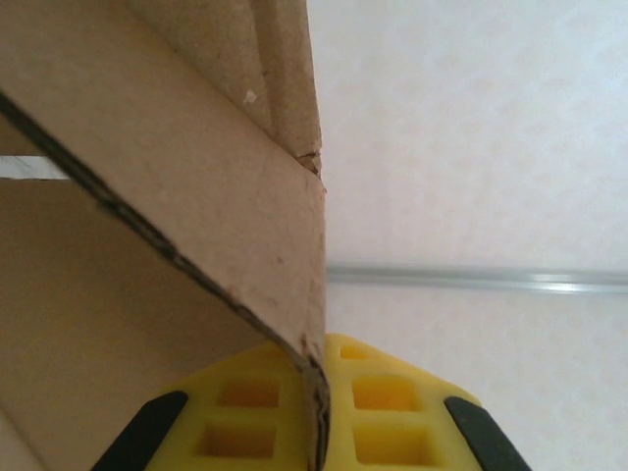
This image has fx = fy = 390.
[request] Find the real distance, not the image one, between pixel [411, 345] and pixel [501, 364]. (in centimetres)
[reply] 17.0cm
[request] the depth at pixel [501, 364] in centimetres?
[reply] 72.9cm
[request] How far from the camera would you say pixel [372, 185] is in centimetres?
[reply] 57.5cm
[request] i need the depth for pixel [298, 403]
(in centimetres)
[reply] 6.2cm
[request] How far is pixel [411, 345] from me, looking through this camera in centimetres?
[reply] 77.9cm
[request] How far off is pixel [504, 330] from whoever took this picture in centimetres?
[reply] 75.6cm
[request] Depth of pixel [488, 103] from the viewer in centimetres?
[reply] 40.9cm
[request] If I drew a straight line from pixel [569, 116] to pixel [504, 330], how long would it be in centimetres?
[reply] 48.3cm
